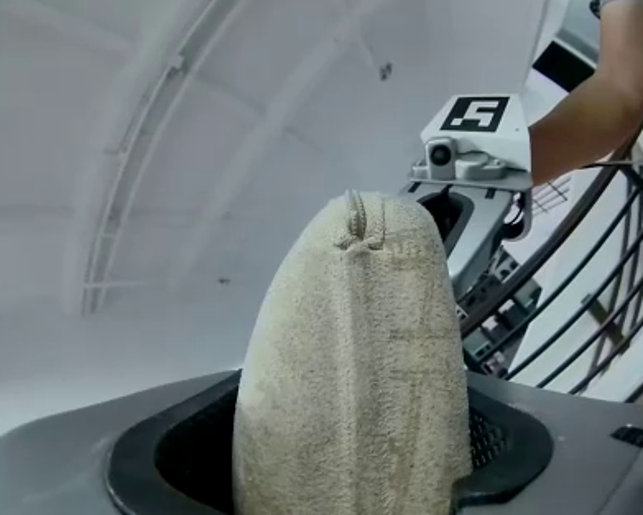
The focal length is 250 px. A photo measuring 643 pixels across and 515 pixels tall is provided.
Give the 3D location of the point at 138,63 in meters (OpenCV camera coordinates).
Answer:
(-1.462, -1.526, 1.402)

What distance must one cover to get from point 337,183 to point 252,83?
278.1 centimetres

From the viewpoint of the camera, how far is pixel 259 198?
3.86 metres

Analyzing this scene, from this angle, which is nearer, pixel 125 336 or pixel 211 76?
pixel 211 76

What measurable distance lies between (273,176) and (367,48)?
2.31 metres

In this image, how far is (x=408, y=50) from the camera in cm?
303.3

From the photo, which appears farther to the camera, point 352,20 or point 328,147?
point 328,147

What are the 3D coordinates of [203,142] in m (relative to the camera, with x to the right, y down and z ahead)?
(-1.373, -1.322, 2.561)

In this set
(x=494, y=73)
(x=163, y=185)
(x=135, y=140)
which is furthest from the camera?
(x=494, y=73)

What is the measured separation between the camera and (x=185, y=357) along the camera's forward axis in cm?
368.4

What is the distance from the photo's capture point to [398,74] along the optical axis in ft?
11.16

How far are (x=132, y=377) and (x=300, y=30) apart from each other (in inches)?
195.97

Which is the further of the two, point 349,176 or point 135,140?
point 349,176

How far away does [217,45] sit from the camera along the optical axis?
1.81 metres

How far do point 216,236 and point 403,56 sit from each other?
4148 mm

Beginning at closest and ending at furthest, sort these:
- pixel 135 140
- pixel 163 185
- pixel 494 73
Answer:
pixel 135 140 < pixel 163 185 < pixel 494 73

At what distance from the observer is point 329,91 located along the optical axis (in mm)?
3107

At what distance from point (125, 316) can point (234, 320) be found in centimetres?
197.5

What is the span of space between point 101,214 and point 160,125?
3.618ft

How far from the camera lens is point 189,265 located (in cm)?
388.7

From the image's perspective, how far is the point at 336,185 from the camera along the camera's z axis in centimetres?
492.6

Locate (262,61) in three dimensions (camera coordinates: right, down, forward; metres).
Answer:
(-0.661, -2.136, 2.252)

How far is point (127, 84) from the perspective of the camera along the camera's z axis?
146.1 cm
